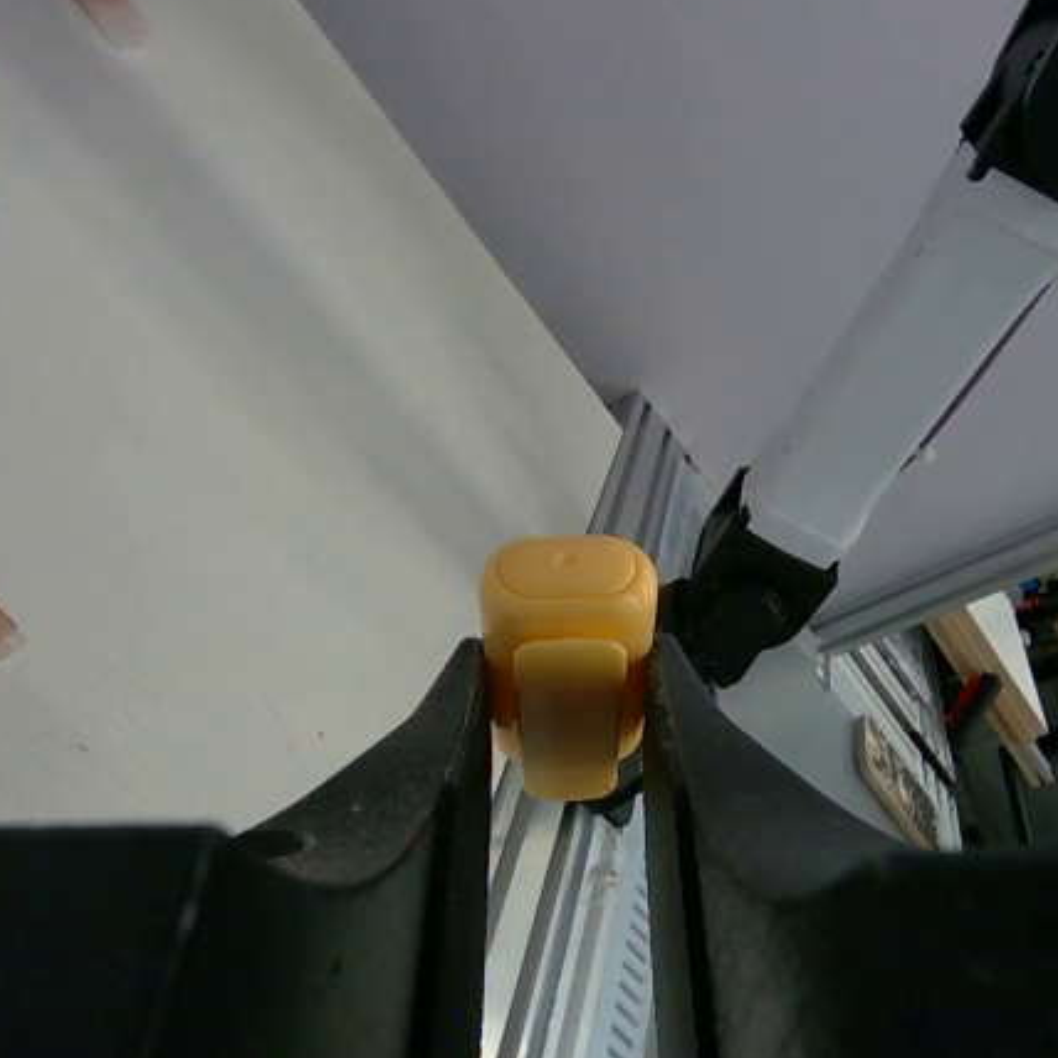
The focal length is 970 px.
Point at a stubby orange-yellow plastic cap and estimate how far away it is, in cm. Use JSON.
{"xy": [567, 601], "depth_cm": 12.6}
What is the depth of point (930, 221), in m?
0.40
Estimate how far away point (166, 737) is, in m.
0.33
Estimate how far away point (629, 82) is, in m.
0.68
